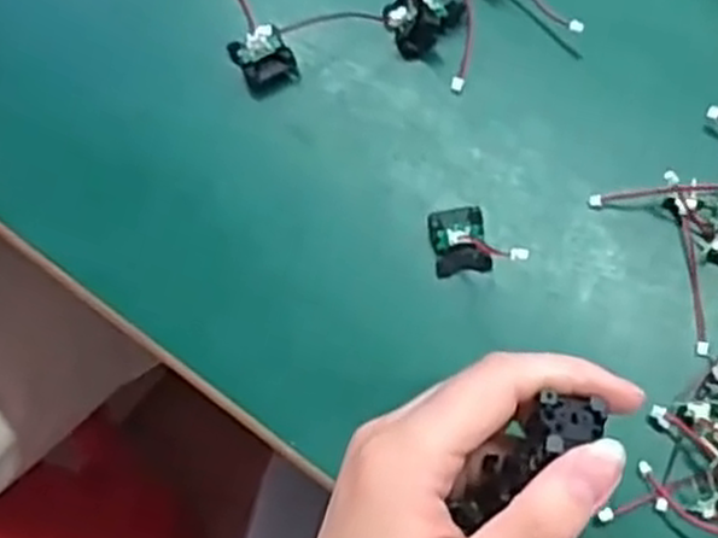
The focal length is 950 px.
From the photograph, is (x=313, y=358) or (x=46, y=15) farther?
(x=46, y=15)

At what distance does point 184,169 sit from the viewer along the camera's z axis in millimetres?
394

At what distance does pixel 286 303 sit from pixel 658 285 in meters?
0.14

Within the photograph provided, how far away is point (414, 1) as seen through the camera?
1.233ft

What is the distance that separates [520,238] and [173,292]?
134 mm

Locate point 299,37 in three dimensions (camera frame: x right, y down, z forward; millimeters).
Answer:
(-21, -91, 391)

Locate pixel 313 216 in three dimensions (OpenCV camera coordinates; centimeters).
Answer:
(-1.6, -2.0, 37.6)

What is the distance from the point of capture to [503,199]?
1.189 ft

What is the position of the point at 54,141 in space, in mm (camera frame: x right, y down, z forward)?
(-118, -50, 407)

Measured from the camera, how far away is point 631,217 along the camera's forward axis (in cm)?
35.2

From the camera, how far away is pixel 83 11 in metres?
0.42

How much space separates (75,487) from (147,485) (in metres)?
0.08

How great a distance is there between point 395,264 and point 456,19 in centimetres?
10.3

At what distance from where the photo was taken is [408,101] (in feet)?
1.25

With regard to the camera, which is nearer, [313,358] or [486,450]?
[486,450]

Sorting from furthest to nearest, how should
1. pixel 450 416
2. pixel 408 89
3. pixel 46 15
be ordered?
pixel 46 15 > pixel 408 89 > pixel 450 416

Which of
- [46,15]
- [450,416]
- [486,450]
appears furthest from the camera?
[46,15]

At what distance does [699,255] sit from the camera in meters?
0.34

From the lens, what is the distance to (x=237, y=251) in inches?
14.94

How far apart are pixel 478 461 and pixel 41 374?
34.7 centimetres

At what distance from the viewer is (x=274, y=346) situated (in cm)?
36.4

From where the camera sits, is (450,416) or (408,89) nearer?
(450,416)
